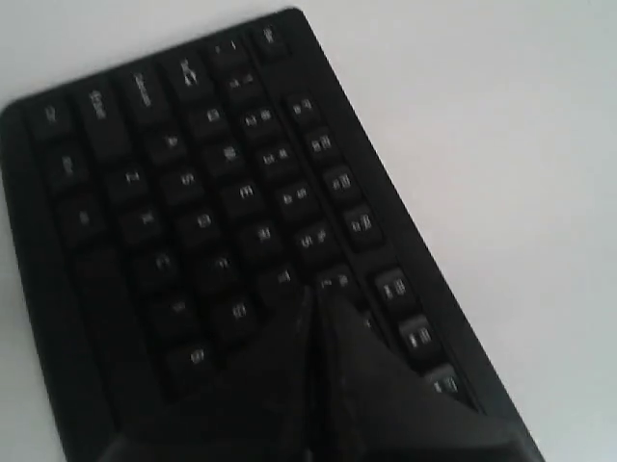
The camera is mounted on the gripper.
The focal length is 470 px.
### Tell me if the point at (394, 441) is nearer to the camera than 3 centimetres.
no

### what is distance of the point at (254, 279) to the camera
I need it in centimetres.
Its depth is about 17.5 centimetres.

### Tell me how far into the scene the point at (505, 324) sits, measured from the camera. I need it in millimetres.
I'd estimate 194 millimetres.

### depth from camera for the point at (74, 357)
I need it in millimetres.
Estimated at 169 millimetres.

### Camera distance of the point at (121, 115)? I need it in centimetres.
Somewhere near 19.4 centimetres.

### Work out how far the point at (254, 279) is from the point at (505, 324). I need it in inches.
I get 4.1 inches.

